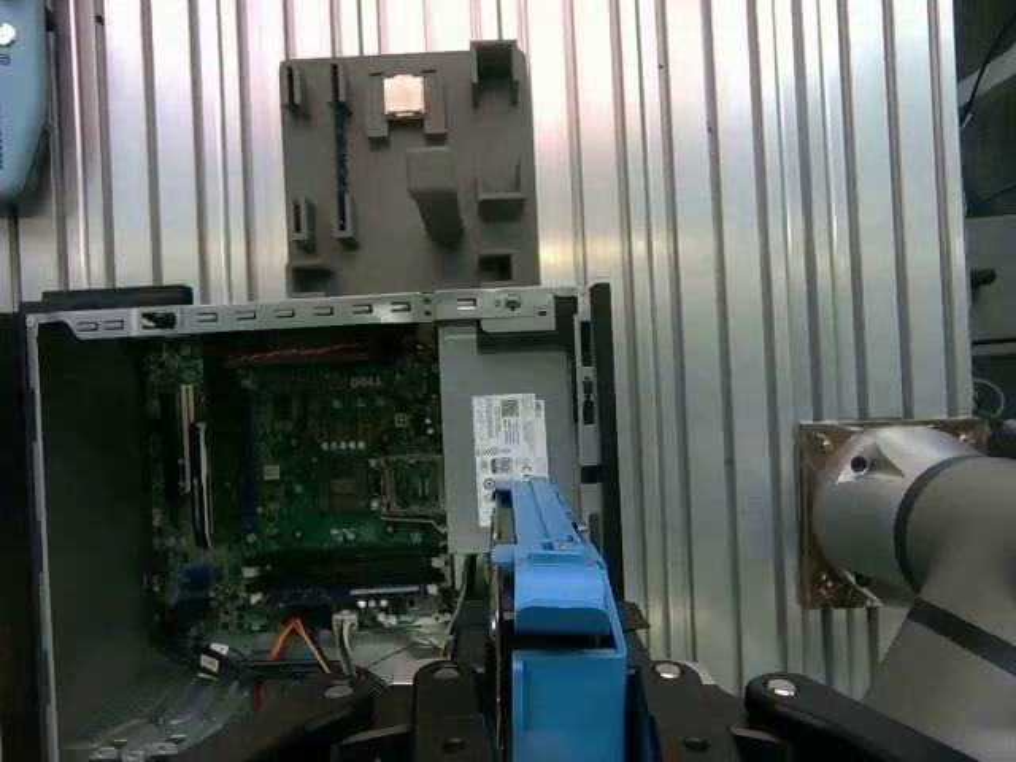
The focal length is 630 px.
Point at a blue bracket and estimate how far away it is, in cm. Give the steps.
Pixel: (565, 681)
Endpoints: (515, 627), (615, 616)
Span in the image = sqrt((615 - 515)**2 + (627 - 616)**2) = 101 px
True span ~ 2.0 cm
Distance from the camera = focal length * true span / span in the image = 630 * 2.0 / 101 = 12.5 cm
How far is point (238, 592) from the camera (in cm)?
51.1
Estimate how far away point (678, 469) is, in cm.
54.1
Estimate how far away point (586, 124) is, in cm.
54.0
